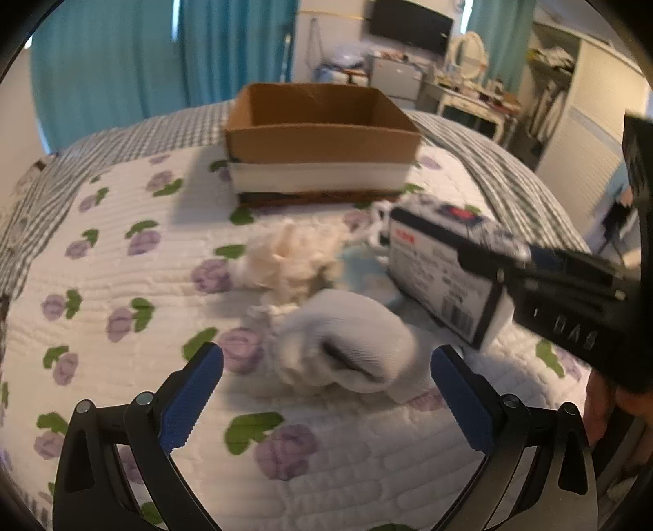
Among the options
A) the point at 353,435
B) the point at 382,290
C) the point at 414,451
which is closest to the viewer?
the point at 414,451

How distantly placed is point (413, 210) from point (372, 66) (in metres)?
1.795

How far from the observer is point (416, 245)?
182mm

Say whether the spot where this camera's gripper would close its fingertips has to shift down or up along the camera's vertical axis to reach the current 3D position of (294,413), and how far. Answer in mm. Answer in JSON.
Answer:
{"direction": "down", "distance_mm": 70}

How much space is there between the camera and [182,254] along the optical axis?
9.81 inches

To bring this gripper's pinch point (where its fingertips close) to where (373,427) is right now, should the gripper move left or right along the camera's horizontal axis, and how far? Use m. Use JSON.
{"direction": "right", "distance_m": 0.037}

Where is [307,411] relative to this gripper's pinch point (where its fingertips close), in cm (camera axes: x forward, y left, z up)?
(4.0, 1.2, -6.9)

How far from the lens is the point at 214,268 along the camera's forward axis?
24.4 centimetres

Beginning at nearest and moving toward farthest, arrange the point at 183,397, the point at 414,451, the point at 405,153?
the point at 183,397 → the point at 414,451 → the point at 405,153

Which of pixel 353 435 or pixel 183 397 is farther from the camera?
pixel 353 435

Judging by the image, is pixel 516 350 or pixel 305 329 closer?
pixel 305 329

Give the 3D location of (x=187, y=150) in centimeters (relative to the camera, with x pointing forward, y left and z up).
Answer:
(34.9, 23.3, 21.3)

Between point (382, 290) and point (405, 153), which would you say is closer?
point (382, 290)

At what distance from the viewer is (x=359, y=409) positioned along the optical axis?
16.8cm

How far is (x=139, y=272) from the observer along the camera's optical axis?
0.229 m

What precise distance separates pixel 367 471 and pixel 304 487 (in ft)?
0.150

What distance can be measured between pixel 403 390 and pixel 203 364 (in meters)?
0.130

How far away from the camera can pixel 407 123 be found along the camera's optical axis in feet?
0.877

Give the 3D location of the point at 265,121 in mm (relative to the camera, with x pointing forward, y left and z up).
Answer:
(353, 95, 254)

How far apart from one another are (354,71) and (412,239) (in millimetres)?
1765

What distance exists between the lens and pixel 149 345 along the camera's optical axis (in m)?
0.186

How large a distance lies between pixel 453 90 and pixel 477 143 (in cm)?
158.3

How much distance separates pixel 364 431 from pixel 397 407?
0.100 feet

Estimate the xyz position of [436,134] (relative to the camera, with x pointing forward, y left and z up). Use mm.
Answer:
(495, -273, 336)

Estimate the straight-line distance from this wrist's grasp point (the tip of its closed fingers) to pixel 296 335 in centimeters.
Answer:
1.6

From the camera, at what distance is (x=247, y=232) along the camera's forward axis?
274mm

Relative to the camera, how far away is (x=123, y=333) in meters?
0.188
